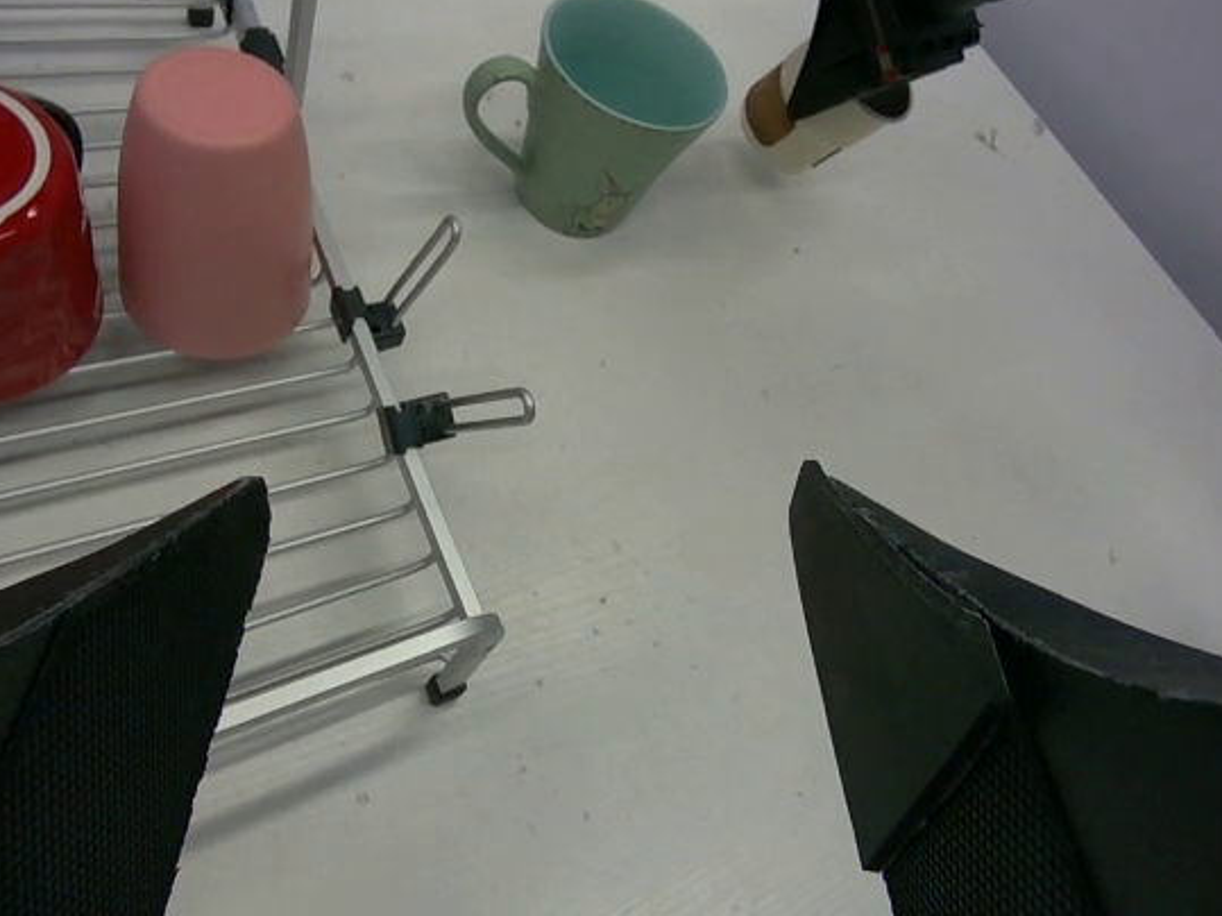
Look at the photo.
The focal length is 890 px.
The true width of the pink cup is 0.066 metres.
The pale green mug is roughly 0.126 metres across.
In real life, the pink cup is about 0.120 metres long.
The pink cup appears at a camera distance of 0.291 metres.
